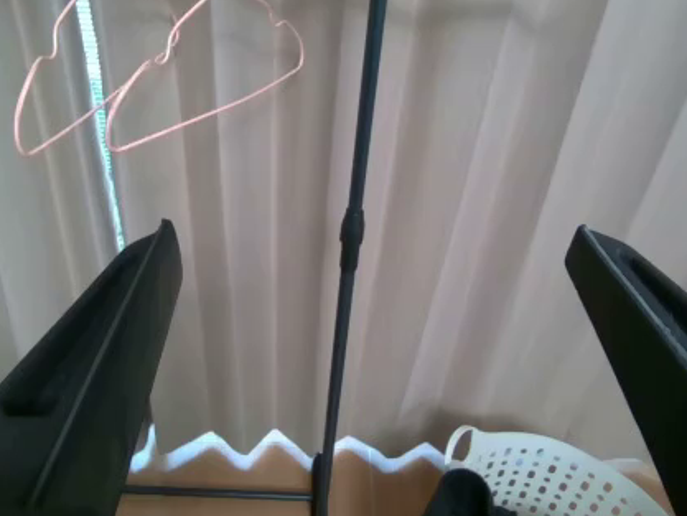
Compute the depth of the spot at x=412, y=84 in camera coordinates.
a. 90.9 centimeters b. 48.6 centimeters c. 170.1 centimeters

a

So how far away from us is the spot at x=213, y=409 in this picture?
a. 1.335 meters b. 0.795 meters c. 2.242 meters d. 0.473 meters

a

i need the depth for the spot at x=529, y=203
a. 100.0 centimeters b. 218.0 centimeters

a

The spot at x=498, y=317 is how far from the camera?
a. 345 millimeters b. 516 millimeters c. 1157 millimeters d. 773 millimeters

c

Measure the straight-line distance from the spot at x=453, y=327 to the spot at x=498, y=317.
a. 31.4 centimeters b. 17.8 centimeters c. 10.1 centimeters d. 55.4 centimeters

c

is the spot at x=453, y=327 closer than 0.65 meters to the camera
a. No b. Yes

a

